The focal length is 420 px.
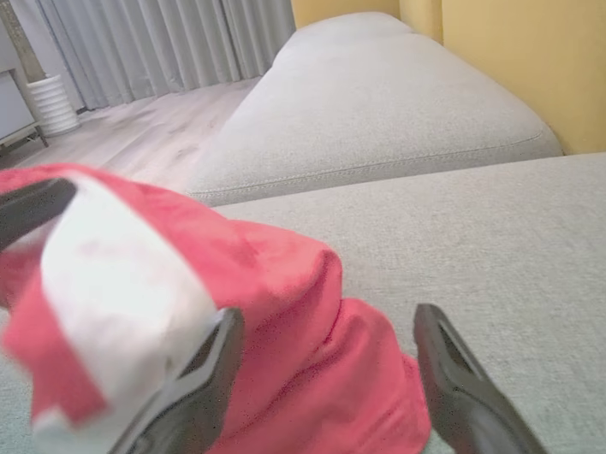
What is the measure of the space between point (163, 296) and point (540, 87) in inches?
28.15

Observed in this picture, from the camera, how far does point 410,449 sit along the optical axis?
0.155 m

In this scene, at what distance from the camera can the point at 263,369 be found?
14.1 cm

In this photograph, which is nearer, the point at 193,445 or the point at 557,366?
the point at 193,445

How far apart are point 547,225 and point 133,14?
3930 mm

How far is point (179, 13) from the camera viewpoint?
351.2 cm

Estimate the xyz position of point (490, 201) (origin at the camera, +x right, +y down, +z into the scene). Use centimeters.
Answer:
(14.7, -2.0, 33.0)

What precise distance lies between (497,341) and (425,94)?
1.908 feet

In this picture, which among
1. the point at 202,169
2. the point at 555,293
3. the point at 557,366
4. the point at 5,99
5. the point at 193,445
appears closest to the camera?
the point at 193,445

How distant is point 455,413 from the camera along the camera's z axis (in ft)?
0.239

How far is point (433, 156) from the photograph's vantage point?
559 millimetres

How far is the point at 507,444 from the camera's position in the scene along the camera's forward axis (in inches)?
2.46

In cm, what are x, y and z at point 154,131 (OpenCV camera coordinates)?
(-87.5, -55.8, 263.3)

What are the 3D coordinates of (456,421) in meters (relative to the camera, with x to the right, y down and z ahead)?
(0.028, 0.036, 0.073)

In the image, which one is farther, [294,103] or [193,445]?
[294,103]

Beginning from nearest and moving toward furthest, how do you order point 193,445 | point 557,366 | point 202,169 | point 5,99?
point 193,445, point 557,366, point 202,169, point 5,99

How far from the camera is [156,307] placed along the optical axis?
11.3 cm

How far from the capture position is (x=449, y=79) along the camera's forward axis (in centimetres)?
77.0

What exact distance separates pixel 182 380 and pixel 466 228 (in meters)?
0.254

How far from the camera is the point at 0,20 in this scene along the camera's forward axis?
309.4 cm

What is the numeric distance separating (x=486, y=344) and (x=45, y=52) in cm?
415.7

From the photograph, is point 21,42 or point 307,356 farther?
point 21,42

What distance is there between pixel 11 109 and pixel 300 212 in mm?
2929
